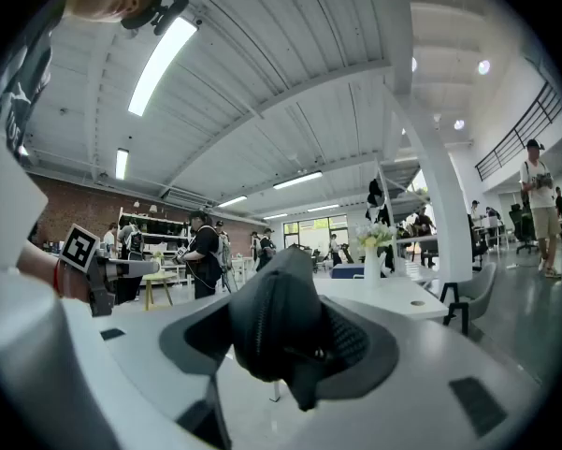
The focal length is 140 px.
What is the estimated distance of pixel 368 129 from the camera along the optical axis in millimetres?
2033

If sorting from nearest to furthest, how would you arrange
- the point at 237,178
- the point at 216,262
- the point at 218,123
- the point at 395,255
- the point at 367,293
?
the point at 367,293 → the point at 395,255 → the point at 216,262 → the point at 218,123 → the point at 237,178

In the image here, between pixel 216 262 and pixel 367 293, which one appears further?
pixel 216 262

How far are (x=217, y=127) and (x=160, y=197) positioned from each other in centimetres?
358.7

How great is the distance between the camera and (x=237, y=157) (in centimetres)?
282.5

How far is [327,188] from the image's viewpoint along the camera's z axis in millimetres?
4590

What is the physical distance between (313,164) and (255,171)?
1.447 m

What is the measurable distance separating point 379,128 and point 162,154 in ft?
14.213

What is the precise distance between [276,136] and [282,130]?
0.174 meters

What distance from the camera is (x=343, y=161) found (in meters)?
2.968

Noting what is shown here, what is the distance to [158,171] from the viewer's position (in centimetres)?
279.2

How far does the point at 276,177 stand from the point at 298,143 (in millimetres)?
1356

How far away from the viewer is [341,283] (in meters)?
0.953

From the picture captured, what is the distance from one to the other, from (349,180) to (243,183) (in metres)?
3.216

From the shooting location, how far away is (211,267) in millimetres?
1463

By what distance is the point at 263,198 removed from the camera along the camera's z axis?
17.016 feet

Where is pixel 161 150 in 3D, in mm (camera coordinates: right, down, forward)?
(-2435, -1532, 2151)

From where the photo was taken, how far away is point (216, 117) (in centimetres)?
175.7

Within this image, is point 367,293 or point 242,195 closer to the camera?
point 367,293

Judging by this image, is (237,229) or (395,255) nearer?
(395,255)

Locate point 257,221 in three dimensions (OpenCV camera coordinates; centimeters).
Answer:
(-98.2, -15.7, 585.8)

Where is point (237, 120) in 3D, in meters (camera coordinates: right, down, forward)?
(-0.682, -1.638, 1.850)

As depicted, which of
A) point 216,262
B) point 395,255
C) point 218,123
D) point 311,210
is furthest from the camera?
point 311,210
